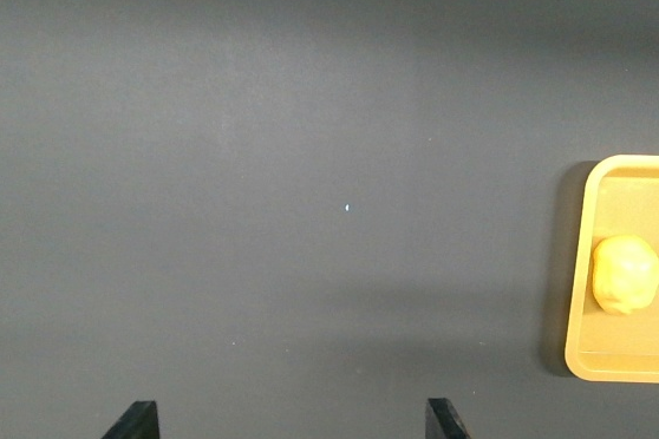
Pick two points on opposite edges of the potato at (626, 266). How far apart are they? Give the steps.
True size: about 8.9 cm
Opposite edges: (626, 234), (626, 314)
Apparent size = 314 - 234 = 80 px
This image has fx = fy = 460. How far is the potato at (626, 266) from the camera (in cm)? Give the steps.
Distance from the camera = focal length * true size / apparent size = 460 * 8.9 / 80 = 51.2 cm
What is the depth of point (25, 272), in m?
0.565
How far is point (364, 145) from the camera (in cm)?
52.9
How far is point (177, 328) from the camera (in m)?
0.573
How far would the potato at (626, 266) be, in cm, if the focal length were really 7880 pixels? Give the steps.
Distance from the camera = focal length * true size / apparent size = 7880 * 8.9 / 80 = 876.6 cm
